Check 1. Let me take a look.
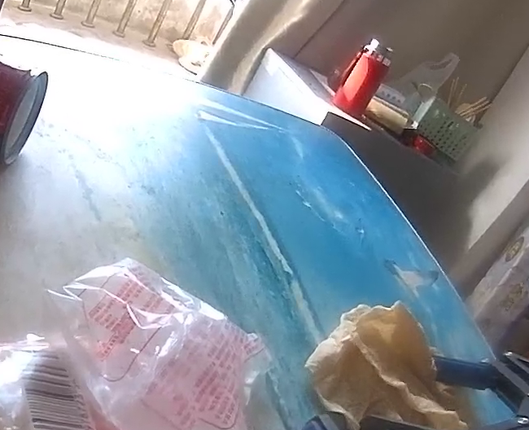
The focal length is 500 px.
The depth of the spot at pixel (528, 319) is one hundred fifty-four centimetres.
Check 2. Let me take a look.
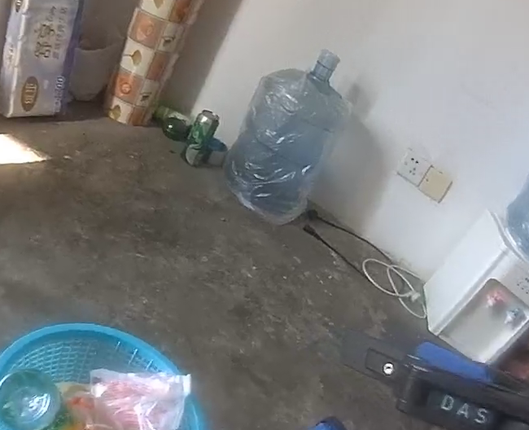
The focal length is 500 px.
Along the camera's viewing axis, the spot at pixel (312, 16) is one hundred forty-five centimetres out.
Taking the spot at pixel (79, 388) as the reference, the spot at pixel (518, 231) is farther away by seventy-five centimetres.
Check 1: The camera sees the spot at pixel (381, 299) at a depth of forty-one centimetres.
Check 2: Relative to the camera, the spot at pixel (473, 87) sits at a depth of one hundred forty centimetres.
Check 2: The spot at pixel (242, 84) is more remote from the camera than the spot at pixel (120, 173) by thirty-two centimetres.
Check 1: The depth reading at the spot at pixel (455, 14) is one hundred thirty-five centimetres.
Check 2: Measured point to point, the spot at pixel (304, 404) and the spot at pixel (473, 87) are one hundred five centimetres apart.
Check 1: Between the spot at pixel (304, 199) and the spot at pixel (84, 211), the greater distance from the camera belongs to the spot at pixel (304, 199).
